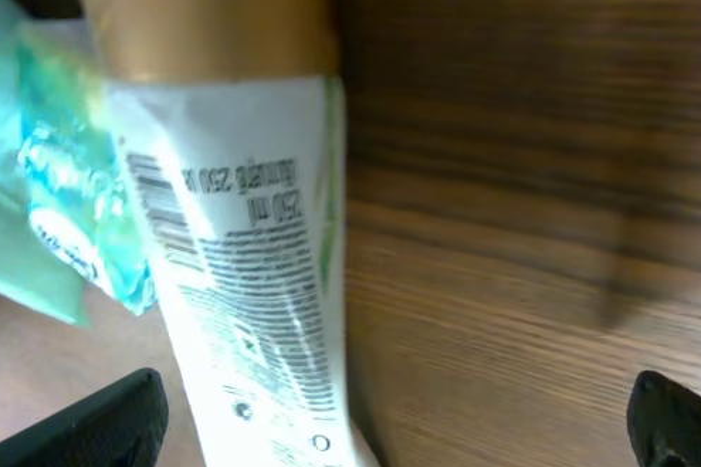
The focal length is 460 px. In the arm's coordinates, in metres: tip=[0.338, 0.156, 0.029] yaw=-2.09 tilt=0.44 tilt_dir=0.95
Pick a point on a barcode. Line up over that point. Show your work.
Barcode: pixel (161, 202)
Spot straight below the gripper: (448, 310)
Gap right in the picture ≈ -0.043 m
Gap up in the picture ≈ 0.039 m
Picture right, in the arm's axes = (cos(yaw), sin(yaw)) = (cos(-2.09), sin(-2.09)) = (-0.496, -0.868)
Picture up, in the arm's axes = (-sin(yaw), cos(yaw)) = (0.868, -0.496)
Move = gap right * picture right + gap up * picture up = -0.043 * (-0.496, -0.868) + 0.039 * (0.868, -0.496) = (0.055, 0.018) m
New position = tip + move = (0.338, 0.156) + (0.055, 0.018) = (0.393, 0.174) m
Distance to move = sqrt(0.055^2 + 0.018^2) = 0.058 m
Lined up already (within 0.02 m)? 0.058 >= 0.02, so no
